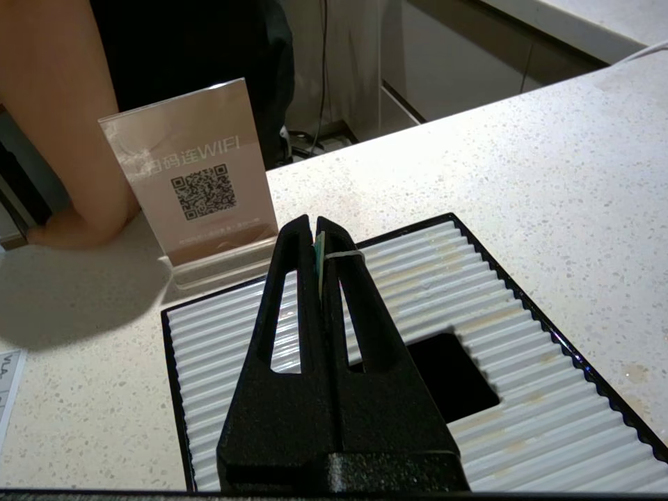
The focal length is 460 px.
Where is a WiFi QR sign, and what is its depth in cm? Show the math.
Pixel: (190, 168)
Edges: (142, 208), (265, 172)
Span in pixels = √((265 − 142)² + (208 − 172)²) = 128 px
True span ≈ 10.1 cm
Distance from the camera = focal length × true span ÷ span in pixels = 460 × 10.1 ÷ 128 = 36.3 cm
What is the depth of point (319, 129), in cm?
178.1
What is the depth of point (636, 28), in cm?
54.8
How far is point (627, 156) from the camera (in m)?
0.41
